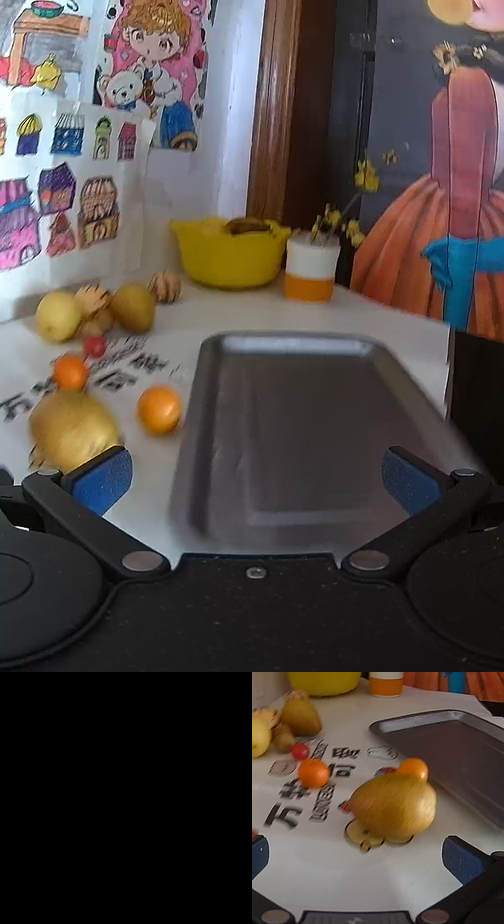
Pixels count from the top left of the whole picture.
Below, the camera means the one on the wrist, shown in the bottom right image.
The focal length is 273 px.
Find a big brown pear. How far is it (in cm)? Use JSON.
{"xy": [395, 809], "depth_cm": 19.5}
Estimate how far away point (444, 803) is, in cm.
26.3
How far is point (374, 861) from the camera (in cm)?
19.9
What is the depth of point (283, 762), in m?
0.336
